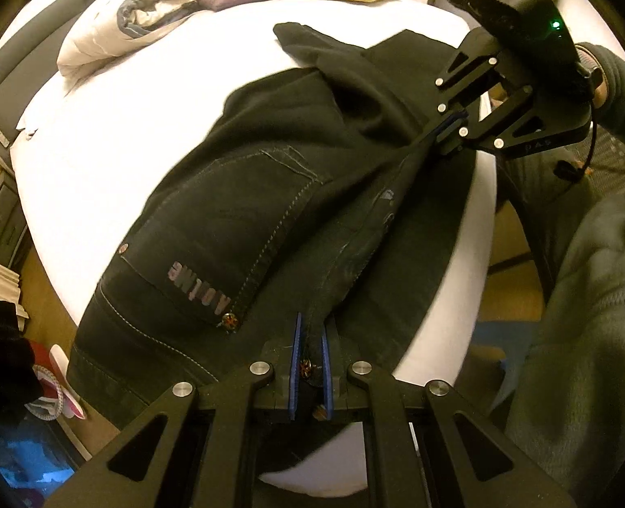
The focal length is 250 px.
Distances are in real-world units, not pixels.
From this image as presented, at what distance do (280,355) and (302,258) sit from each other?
0.067 meters

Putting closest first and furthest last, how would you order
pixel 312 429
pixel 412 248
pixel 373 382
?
pixel 373 382 → pixel 312 429 → pixel 412 248

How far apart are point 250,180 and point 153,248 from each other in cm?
6.9

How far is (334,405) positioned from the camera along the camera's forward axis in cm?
6.2

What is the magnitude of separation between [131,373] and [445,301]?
194mm

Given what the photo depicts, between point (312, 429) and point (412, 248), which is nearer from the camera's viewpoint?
point (312, 429)

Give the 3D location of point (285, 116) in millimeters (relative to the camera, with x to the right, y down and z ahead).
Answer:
(-20, -102, 168)

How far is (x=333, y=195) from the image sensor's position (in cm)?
14.6

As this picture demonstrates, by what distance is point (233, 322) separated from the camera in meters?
0.129

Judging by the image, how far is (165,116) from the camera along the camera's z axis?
0.271 meters

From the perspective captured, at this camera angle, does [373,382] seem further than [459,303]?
No

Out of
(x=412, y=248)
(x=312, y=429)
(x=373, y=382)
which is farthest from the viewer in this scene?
(x=412, y=248)

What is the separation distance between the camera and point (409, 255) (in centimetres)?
14.5

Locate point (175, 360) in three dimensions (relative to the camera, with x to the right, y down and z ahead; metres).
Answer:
(-0.076, 0.059, 0.117)

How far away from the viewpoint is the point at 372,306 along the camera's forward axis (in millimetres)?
132

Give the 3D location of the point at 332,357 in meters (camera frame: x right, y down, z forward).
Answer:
(0.007, 0.036, 0.083)

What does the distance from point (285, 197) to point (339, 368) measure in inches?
3.82

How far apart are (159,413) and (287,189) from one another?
127mm

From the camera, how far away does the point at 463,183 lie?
0.170 metres

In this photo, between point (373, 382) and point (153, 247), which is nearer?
point (373, 382)

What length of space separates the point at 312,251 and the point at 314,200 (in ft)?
0.096

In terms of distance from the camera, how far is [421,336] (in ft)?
0.425

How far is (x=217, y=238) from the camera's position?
12.9 centimetres
